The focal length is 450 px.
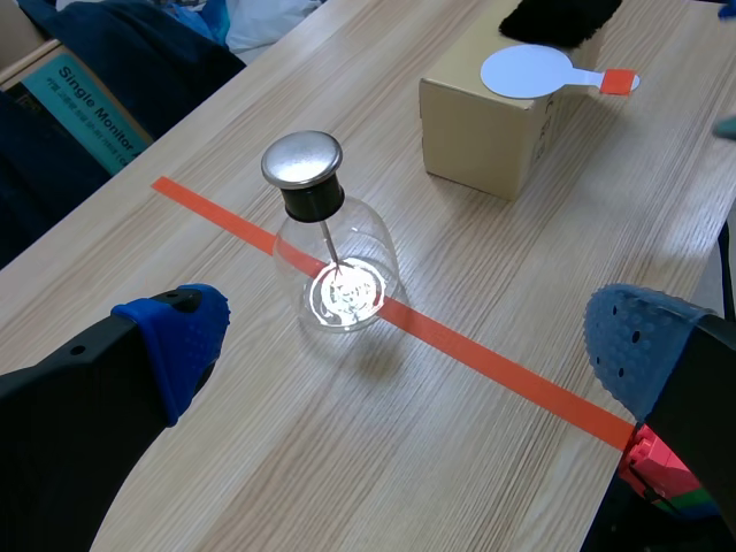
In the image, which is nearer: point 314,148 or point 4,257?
point 314,148

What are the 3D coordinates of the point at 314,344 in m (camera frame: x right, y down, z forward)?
(-0.047, 0.049, 0.374)

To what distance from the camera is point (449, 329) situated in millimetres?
361

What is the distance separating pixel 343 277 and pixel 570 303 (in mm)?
180

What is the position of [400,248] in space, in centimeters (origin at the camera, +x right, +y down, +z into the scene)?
(2.6, -3.3, 41.2)

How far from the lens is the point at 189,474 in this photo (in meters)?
0.334

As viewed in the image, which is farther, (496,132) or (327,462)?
(496,132)

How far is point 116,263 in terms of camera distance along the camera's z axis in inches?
18.27

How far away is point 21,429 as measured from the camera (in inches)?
2.39

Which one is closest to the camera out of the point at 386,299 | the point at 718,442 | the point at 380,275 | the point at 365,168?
the point at 718,442

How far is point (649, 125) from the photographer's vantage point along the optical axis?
17.32 inches

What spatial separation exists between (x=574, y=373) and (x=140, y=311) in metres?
0.312

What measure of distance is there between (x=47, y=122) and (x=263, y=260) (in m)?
0.339

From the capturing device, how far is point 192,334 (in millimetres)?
98

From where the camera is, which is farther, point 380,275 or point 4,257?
point 4,257

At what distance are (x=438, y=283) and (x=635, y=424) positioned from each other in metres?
0.175

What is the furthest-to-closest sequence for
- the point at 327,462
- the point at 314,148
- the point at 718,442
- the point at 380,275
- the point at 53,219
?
the point at 53,219, the point at 380,275, the point at 327,462, the point at 314,148, the point at 718,442

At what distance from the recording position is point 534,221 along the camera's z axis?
1.322 feet

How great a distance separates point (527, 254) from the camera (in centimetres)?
38.6

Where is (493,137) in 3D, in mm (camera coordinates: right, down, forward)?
(101, -122, 372)

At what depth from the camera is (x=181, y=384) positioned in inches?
3.78

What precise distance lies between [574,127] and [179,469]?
476 millimetres

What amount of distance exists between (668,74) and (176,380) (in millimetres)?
574
